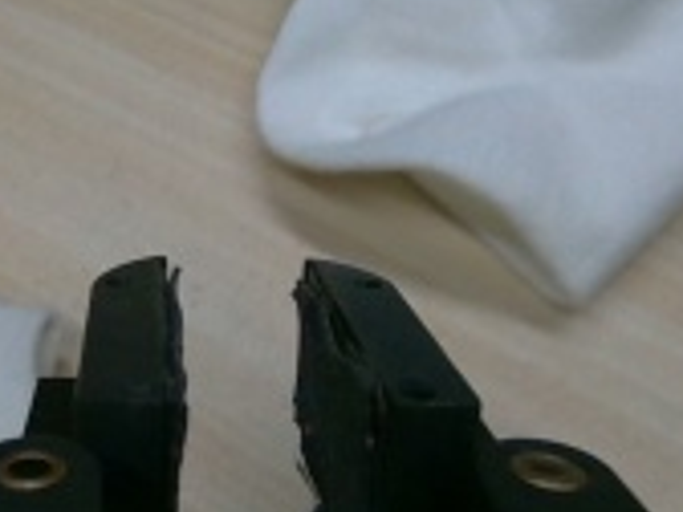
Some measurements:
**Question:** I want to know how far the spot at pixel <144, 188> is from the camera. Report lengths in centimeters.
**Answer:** 16.7 cm

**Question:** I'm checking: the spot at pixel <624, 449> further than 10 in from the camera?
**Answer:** no

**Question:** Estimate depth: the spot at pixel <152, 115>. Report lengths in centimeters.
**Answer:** 17.7 cm

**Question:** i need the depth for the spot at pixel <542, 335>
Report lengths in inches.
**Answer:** 6.3 in

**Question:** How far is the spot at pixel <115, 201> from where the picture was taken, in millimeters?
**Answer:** 165 mm

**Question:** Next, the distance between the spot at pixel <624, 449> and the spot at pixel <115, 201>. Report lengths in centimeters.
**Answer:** 9.7 cm

